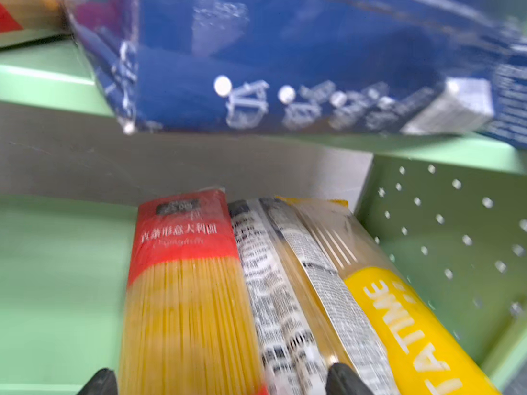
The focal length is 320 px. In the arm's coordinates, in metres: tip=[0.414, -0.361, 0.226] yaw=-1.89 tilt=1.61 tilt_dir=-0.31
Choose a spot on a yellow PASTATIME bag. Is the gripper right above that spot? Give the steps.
Yellow PASTATIME bag: pixel (434, 382)
Going straight down, the gripper lands at: (220, 391)
Error right in the picture ~ 0.122 m
Error up in the picture ~ 0.052 m
Picture right, in the arm's axes = (cos(yaw), sin(yaw)) = (cos(-1.89), sin(-1.89)) = (-0.314, -0.949)
Picture up, in the arm's axes = (-sin(yaw), cos(yaw)) = (0.949, -0.314)
Move = error right * picture right + error up * picture up = 0.122 * (-0.314, -0.949) + 0.052 * (0.949, -0.314) = (0.011, -0.132) m
Target = tip + move = (0.414, -0.361) + (0.011, -0.132) = (0.425, -0.493) m
Length of the move = sqrt(0.011**2 + (-0.132)**2) = 0.132 m
Lined up (within 0.02 m)? 0.132 >= 0.02, so no
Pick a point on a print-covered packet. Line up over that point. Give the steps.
Print-covered packet: pixel (281, 331)
Going straight down, the gripper lands at: (220, 391)
Error right in the picture ~ 0.047 m
Error up in the picture ~ 0.081 m
Picture right, in the arm's axes = (cos(yaw), sin(yaw)) = (cos(-1.89), sin(-1.89)) = (-0.314, -0.949)
Picture up, in the arm's axes = (-sin(yaw), cos(yaw)) = (0.949, -0.314)
Move = error right * picture right + error up * picture up = 0.047 * (-0.314, -0.949) + 0.081 * (0.949, -0.314) = (0.062, -0.070) m
Target = tip + move = (0.414, -0.361) + (0.062, -0.070) = (0.476, -0.431) m
Length of the move = sqrt(0.062**2 + (-0.070)**2) = 0.094 m
Lined up to begin with (within 0.02 m)? 0.094 >= 0.02, so no
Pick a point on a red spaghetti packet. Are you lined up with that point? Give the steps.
Red spaghetti packet: pixel (191, 331)
Going straight down, the gripper lands at: (220, 391)
Error right in the picture ~ -0.007 m
Error up in the picture ~ 0.071 m
Picture right, in the arm's axes = (cos(yaw), sin(yaw)) = (cos(-1.89), sin(-1.89)) = (-0.314, -0.949)
Picture up, in the arm's axes = (-sin(yaw), cos(yaw)) = (0.949, -0.314)
Move = error right * picture right + error up * picture up = -0.007 * (-0.314, -0.949) + 0.071 * (0.949, -0.314) = (0.070, -0.016) m
Target = tip + move = (0.414, -0.361) + (0.070, -0.016) = (0.484, -0.377) m
Length of the move = sqrt(0.070**2 + (-0.016)**2) = 0.072 m
Lined up (within 0.02 m)? 0.072 >= 0.02, so no
